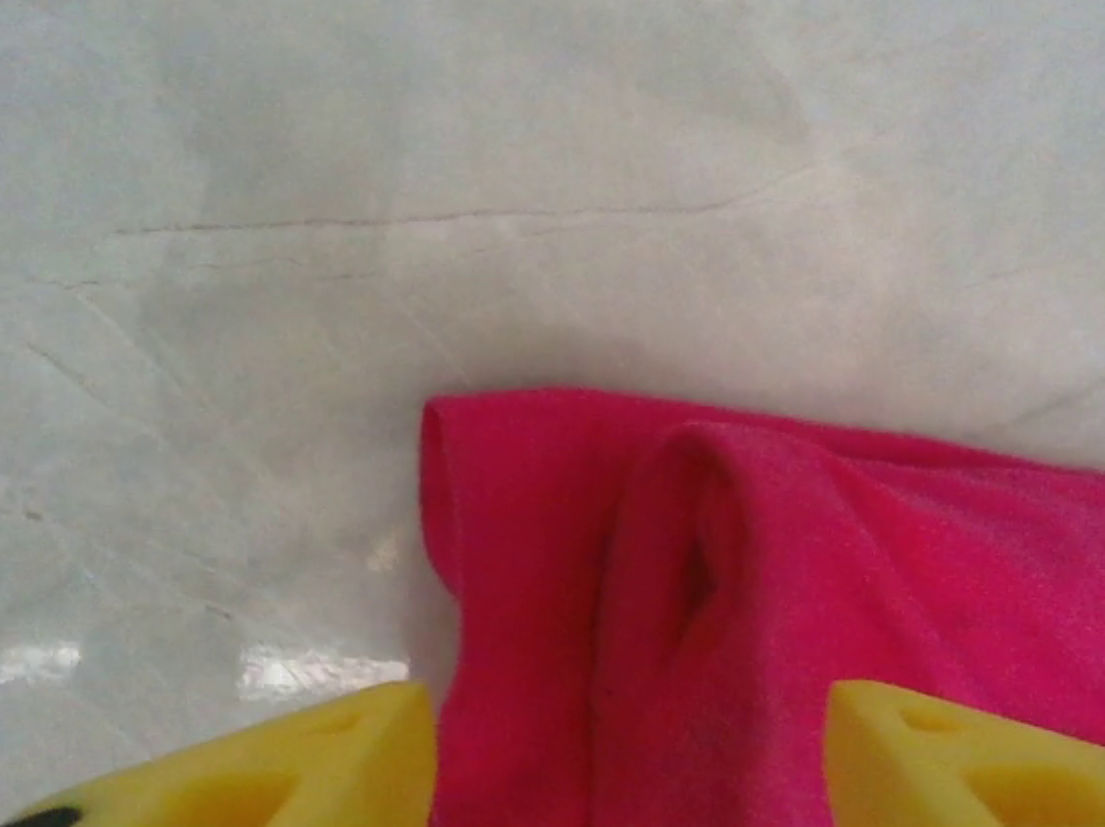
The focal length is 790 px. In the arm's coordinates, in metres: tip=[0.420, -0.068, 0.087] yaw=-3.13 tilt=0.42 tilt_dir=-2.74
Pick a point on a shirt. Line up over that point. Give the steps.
Shirt: at (997, 586)
Where the gripper would land: (508, 537)
Offset right in the image ≈ 0.112 m
Offset up in the image ≈ -0.028 m
Image right, in the arm's axes = (cos(yaw), sin(yaw)) = (cos(-3.13), sin(-3.13)) = (-1.000, -0.012)
Image up, in the arm's axes = (-sin(yaw), cos(yaw)) = (0.012, -1.000)
Move = offset right · image right + offset up · image up = 0.112 · (-1.000, -0.012) + (-0.028) · (0.012, -1.000) = (-0.112, 0.027) m
New position = tip + move = (0.420, -0.068) + (-0.112, 0.027) = (0.308, -0.041) m
Distance to move = √((-0.112)² + 0.027²) = 0.115 m
Lined up before moving (within 0.02 m)? 0.115 ≥ 0.02, so no
